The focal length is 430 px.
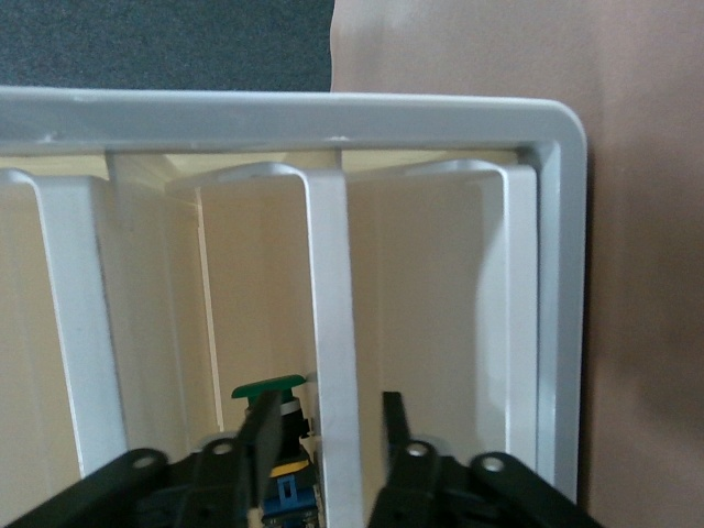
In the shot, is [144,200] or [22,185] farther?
[144,200]

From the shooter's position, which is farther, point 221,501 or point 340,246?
point 340,246

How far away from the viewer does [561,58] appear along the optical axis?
6.06 inches

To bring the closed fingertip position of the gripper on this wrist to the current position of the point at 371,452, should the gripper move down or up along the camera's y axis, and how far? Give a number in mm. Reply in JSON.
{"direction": "down", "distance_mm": 34}

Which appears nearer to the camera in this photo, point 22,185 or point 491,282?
point 22,185

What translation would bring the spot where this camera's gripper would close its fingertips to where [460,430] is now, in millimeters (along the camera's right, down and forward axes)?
(57, 10, 26)

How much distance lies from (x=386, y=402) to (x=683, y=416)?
0.289 feet

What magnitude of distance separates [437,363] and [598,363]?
0.253 ft

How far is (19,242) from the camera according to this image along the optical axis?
190mm

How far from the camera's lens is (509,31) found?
0.181 meters

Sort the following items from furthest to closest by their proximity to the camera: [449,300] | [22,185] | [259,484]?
[449,300]
[259,484]
[22,185]

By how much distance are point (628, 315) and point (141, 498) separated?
0.148 metres

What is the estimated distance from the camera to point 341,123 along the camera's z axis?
4.53 inches

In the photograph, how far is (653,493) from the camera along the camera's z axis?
12.9cm

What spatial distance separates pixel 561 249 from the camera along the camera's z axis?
14.1 centimetres

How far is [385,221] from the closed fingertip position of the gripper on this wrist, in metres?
0.134

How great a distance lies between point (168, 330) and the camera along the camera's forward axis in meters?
0.191

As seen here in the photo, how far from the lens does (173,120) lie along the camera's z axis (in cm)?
10.4

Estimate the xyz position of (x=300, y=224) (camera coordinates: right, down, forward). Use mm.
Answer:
(-17, -13, 130)

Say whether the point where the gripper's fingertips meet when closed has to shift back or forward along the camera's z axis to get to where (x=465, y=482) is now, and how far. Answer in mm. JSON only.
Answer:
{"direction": "back", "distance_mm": 54}

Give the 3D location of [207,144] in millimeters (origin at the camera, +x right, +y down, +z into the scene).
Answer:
(-38, -32, 108)

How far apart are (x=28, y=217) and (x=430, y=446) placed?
19.5 centimetres

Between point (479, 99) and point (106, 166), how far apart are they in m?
0.107

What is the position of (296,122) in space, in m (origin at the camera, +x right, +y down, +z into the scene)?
(-0.016, -0.038, 0.112)

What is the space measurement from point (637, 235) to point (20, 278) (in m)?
0.249

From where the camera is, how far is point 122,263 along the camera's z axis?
0.125 m

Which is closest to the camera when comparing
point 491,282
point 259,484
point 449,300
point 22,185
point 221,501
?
point 221,501
